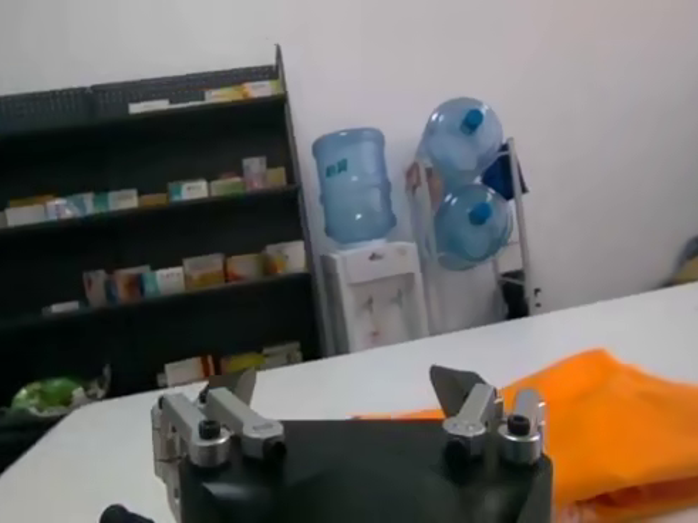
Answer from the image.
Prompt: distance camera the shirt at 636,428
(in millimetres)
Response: 305mm.

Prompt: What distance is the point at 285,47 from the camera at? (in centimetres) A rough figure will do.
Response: 186cm.

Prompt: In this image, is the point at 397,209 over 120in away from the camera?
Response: Nope.

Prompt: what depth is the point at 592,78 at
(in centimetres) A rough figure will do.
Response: 215cm.

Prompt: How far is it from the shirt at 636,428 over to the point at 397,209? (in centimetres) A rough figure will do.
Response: 160cm.

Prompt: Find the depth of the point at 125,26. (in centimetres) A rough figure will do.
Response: 174cm.

